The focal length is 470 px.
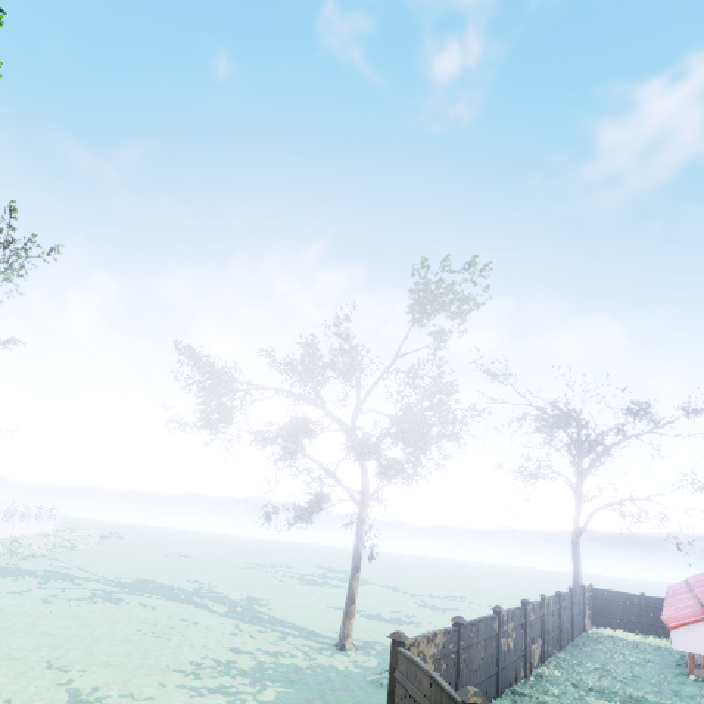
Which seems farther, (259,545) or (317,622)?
(259,545)

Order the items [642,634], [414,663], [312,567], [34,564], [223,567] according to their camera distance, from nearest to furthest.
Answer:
[414,663] → [34,564] → [642,634] → [223,567] → [312,567]

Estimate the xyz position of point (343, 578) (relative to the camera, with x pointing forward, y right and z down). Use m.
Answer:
(39.53, -0.82, 20.19)

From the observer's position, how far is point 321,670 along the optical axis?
1393 cm

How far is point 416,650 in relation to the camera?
9.16m

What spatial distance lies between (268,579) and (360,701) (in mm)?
23645

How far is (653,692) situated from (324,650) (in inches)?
454

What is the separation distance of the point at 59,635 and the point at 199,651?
4.48 meters

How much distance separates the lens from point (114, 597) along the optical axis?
1985cm

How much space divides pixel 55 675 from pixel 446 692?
1023 centimetres

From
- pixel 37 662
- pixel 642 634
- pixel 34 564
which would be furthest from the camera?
pixel 642 634

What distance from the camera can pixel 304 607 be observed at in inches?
959

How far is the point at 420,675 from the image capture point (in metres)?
7.38

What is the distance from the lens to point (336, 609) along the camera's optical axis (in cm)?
2506

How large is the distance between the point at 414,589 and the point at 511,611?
993 inches

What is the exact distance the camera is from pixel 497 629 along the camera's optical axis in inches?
531

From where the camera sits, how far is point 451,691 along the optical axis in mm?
6333

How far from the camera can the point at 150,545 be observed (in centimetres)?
4680

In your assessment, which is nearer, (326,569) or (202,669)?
(202,669)

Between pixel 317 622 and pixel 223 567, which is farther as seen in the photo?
pixel 223 567

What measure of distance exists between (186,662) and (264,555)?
4079 centimetres

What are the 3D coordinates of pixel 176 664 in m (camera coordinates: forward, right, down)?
(12.41, -5.11, 9.13)

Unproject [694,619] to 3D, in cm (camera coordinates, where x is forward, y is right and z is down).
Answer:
(568, 413, 330)
